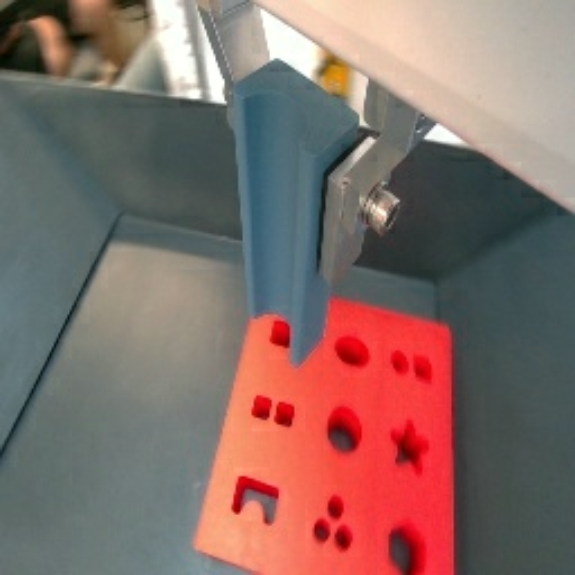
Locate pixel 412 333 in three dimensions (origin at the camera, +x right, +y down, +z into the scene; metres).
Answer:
(0.152, 0.040, 0.405)

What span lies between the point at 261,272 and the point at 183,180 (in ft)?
1.212

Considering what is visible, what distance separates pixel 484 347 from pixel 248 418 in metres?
0.276

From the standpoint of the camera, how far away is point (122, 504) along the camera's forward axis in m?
0.381

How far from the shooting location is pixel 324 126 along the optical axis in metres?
0.110

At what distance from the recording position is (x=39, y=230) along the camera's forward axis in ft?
1.550

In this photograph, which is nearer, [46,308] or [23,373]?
[23,373]

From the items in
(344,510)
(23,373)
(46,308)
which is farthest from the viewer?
(46,308)

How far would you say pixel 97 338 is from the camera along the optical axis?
467 mm

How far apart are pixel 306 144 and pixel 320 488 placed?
0.293 metres

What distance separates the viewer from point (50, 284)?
470mm

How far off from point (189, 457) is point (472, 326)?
1.165ft

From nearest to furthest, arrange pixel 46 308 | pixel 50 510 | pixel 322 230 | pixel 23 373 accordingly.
pixel 322 230 → pixel 50 510 → pixel 23 373 → pixel 46 308

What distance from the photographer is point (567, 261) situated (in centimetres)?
36.0

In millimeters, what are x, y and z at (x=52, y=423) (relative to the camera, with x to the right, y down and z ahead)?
(-276, 123, 420)

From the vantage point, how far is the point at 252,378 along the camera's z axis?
386mm

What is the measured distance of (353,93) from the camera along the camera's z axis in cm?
44.8

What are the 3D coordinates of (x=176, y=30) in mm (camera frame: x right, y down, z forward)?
(-131, -241, 434)

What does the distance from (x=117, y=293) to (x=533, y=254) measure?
0.529m

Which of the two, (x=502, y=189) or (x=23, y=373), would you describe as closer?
(x=502, y=189)

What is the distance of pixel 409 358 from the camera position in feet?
1.283

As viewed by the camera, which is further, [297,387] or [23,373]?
[23,373]

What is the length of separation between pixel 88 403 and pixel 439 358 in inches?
16.51
